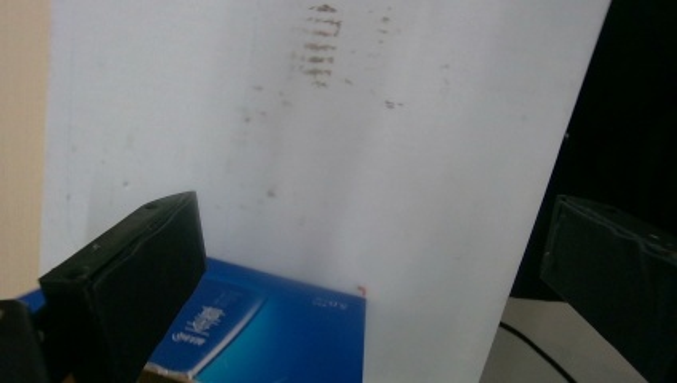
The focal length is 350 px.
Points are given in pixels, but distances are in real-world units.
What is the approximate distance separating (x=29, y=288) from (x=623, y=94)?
0.726m

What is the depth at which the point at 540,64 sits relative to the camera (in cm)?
30.6

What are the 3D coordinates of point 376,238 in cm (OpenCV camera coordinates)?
(3.7, 4.7, 34.9)

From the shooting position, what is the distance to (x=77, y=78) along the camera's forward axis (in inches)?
13.53

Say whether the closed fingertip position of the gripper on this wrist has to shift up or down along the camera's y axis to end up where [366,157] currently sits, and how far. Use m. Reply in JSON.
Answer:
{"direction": "up", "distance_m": 0.041}

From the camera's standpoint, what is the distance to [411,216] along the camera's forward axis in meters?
0.342

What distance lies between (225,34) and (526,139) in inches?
11.67

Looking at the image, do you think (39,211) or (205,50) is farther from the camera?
(39,211)

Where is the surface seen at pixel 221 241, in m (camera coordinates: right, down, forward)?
(-0.123, 0.052, 0.363)

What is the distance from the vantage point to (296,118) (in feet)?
1.092

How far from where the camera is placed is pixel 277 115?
0.334m

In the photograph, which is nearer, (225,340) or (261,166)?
(225,340)

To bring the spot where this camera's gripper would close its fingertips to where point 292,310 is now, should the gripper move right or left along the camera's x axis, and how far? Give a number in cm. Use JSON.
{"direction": "left", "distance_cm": 5.0}

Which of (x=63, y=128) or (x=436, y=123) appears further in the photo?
(x=63, y=128)

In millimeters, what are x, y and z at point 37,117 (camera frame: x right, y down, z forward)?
(-312, -77, 356)

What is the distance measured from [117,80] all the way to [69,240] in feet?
0.605

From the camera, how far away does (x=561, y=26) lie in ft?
0.981

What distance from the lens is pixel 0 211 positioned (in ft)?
1.247

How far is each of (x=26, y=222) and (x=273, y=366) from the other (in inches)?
13.55

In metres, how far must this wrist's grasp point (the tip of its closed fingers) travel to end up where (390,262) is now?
0.251

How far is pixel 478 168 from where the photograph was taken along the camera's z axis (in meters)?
0.328

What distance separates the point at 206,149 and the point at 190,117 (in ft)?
0.113

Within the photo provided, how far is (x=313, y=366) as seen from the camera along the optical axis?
0.243 metres

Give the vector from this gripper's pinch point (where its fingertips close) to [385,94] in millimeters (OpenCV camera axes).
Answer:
(34, -98, 209)

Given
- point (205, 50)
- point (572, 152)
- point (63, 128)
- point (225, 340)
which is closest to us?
point (225, 340)

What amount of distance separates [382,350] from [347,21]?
332 millimetres

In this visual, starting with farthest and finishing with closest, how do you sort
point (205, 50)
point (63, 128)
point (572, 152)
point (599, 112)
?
point (572, 152), point (599, 112), point (63, 128), point (205, 50)
